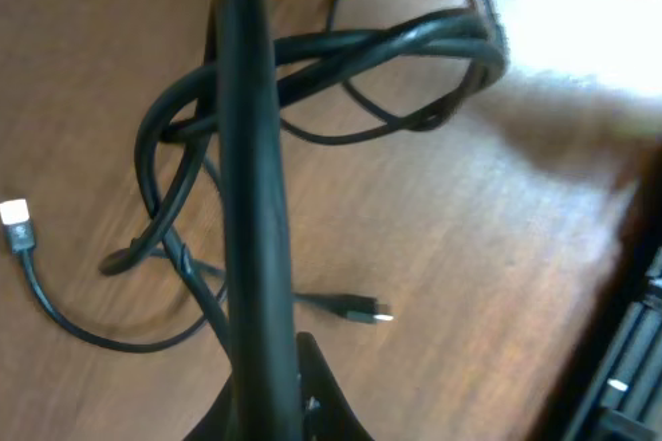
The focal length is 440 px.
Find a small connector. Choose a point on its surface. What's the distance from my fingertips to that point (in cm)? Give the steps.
Where the fingertips would meet: pixel (287, 354), depth ≈ 9.5 cm
Small connector: pixel (12, 208), depth ≈ 27.4 cm
Forward = object depth - fingertip depth = 27.4 - 9.5 = 17.9 cm
Right of the fingertips ≈ -17.6 cm
Down from the fingertips ≈ -2.9 cm
Total distance = √(forward² + right² + down²) = √(17.9² + (-17.6)² + (-2.9)²) = 25.3 cm
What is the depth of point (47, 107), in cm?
27.4
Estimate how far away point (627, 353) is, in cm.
32.2
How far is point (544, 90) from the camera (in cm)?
31.7
